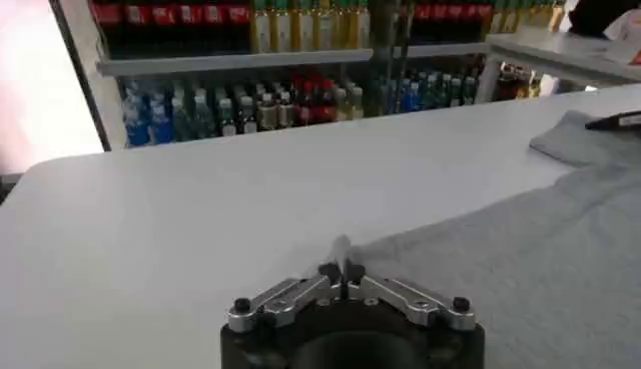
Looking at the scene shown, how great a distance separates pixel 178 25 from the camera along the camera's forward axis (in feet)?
3.191

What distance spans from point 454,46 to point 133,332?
56.14 inches

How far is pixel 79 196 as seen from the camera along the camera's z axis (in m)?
0.297

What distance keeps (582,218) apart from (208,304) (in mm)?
316

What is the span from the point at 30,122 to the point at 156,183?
1.631 metres

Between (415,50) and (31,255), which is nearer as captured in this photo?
(31,255)

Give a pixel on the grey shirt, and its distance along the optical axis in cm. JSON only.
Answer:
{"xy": [522, 271], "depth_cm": 23.6}

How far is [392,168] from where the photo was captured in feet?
1.161

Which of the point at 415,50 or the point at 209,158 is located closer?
the point at 209,158

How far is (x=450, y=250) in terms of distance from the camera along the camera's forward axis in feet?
0.827

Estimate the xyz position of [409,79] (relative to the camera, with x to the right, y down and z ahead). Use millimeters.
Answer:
(377, -468, 1419)

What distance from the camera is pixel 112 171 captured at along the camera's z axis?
332 millimetres

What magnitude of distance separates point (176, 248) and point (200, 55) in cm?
92.1

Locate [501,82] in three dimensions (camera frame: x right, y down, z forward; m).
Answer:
(0.841, -0.496, 1.537)

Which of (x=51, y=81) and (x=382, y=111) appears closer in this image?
(x=382, y=111)

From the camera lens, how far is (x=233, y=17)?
101.3cm

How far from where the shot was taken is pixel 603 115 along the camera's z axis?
50.6cm

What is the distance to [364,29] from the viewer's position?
3.857ft
